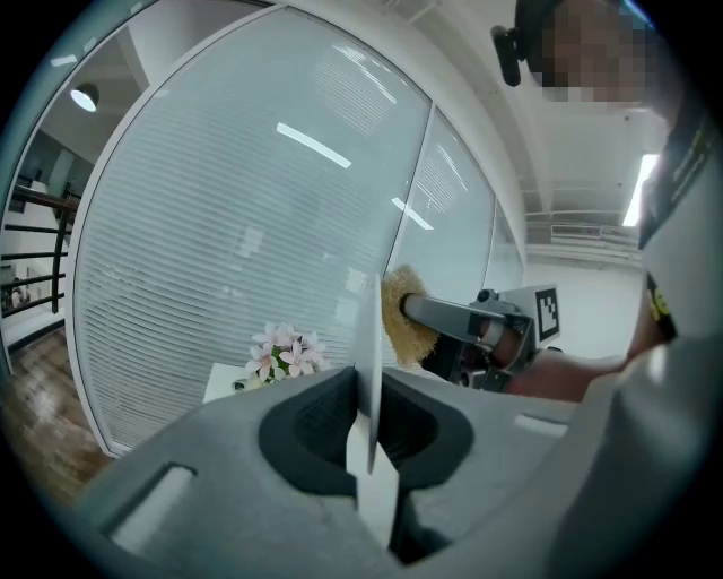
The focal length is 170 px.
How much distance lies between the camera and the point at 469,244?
104.9 centimetres

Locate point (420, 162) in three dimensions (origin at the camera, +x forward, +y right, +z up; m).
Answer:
(0.712, 0.298, 0.617)

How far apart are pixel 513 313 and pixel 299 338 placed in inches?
13.77

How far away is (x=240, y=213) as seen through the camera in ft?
1.300

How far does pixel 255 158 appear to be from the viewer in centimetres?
38.3

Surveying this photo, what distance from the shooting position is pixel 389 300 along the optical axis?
0.545ft

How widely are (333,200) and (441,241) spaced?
620 mm

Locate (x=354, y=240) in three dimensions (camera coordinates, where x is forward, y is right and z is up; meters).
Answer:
(0.597, -0.024, 0.165)

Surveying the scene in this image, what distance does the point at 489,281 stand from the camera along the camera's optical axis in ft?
4.465

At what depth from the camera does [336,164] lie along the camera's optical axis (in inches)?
20.20

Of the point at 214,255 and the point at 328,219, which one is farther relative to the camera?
the point at 328,219

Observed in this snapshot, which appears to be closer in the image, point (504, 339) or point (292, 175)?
point (504, 339)

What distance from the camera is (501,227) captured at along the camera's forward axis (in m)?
1.437

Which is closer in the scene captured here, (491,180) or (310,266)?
(310,266)

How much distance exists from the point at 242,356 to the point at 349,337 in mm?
383

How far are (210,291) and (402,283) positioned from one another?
0.506 meters

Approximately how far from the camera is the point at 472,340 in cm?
13.7
